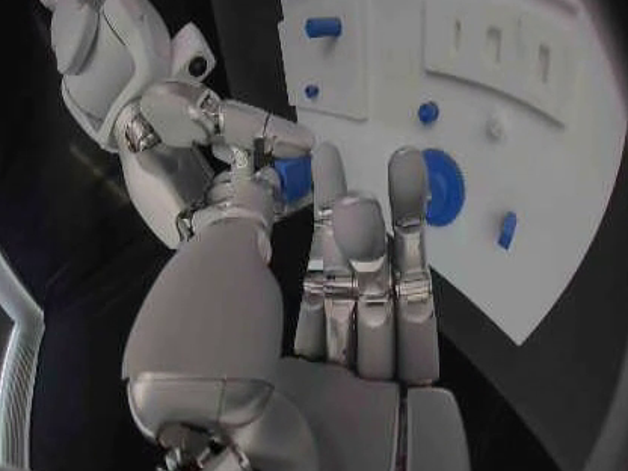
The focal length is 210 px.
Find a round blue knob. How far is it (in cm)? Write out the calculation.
Location: (444, 174)
Endpoints: (442, 152), (446, 224)
Size in the image = sqrt((446 - 442)^2 + (224 - 152)^2) = 72 px
Actual size ≈ 5.2 cm
Depth = focal length * actual size / size in the image = 210 * 5.2 / 72 = 15.2 cm
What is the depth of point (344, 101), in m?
0.21
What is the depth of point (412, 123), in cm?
15.8
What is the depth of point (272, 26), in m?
0.27
